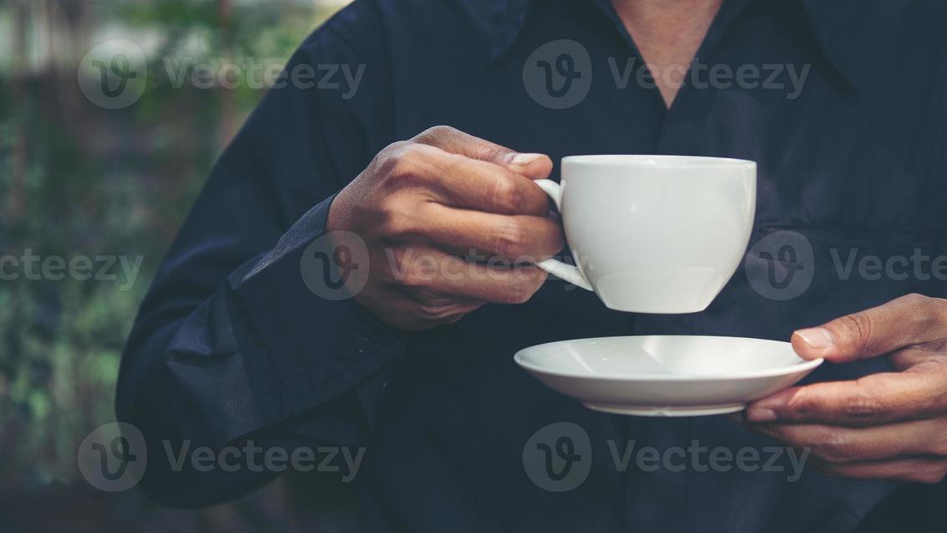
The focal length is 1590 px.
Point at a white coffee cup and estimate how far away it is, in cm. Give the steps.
Location: (652, 227)
Endpoints: (565, 229), (754, 222)
Size in pixels = √((754 - 565)² + (229 - 222)²) = 189 px
Physical size ≈ 9.0 cm
Distance from the camera = focal length · physical size / size in pixels = 1590 · 9.0 / 189 = 75.7 cm
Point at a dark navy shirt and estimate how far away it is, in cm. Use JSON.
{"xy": [841, 232], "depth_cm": 96.0}
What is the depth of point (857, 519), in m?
0.933
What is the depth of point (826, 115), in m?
0.969
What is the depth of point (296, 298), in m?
0.826
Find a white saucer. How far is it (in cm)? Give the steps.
Location: (666, 374)
Endpoints: (514, 359), (819, 364)
Size in pixels = √((819 - 514)² + (364 - 359)²) = 305 px
Physical size ≈ 13.8 cm
Distance from the camera = focal length · physical size / size in pixels = 1590 · 13.8 / 305 = 71.9 cm
